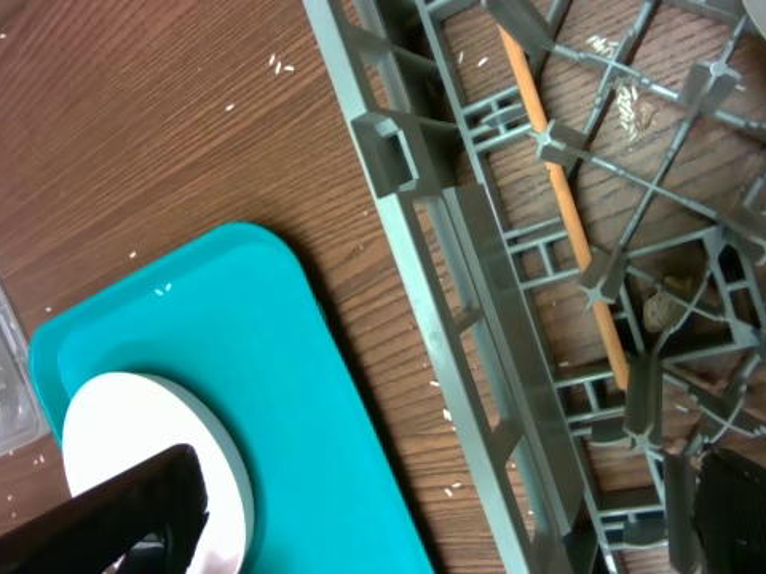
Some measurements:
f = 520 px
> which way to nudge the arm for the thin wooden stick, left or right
Right!
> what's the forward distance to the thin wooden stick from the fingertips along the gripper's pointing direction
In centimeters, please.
About 17.9 centimeters.
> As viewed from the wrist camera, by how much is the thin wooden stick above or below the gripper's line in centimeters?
Move 6.6 centimeters up.
